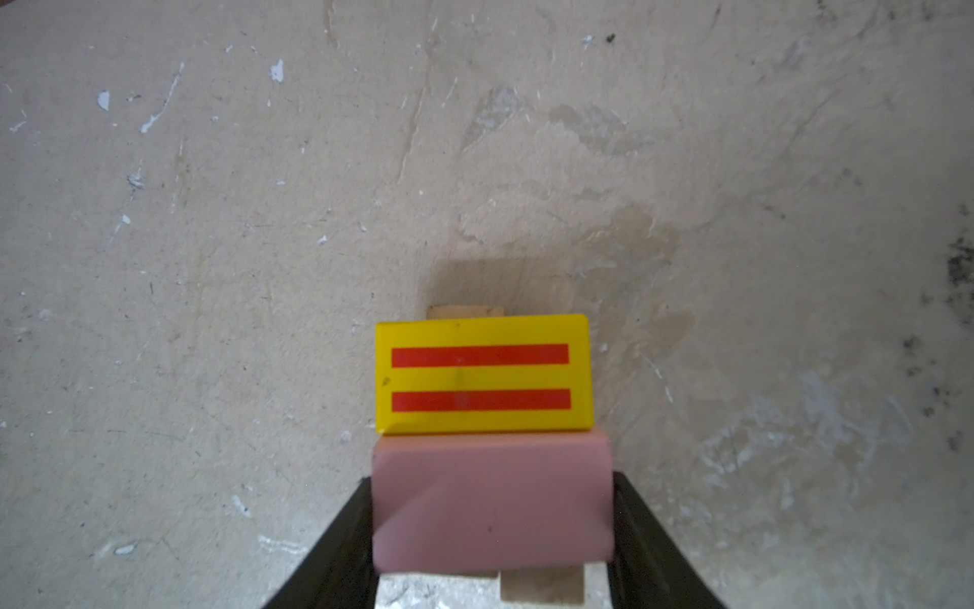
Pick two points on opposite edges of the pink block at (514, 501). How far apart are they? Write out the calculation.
Physical size ≈ 5.3 cm
Edges: (373, 506), (612, 498)
Size in the image = √((612 - 373)² + (506 - 498)²) = 239 px
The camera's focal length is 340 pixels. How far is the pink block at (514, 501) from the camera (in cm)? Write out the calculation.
Depth = focal length · physical size / size in the image = 340 · 5.3 / 239 = 7.5 cm
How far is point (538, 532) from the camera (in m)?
0.075
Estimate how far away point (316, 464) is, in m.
0.120
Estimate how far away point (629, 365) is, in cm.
11.7
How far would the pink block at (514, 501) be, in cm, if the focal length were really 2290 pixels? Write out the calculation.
Depth = focal length · physical size / size in the image = 2290 · 5.3 / 239 = 50.8 cm
